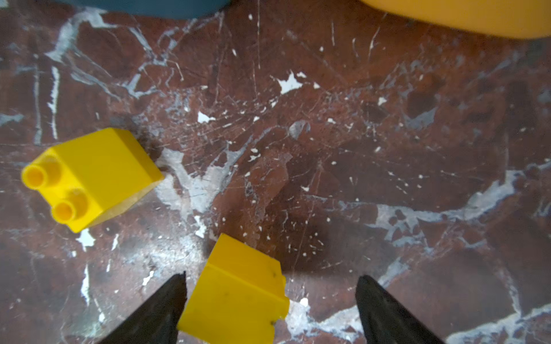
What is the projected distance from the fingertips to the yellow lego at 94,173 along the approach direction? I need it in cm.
1.2 cm
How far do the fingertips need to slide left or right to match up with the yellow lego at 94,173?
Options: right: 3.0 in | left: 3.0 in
left: 3.0 in
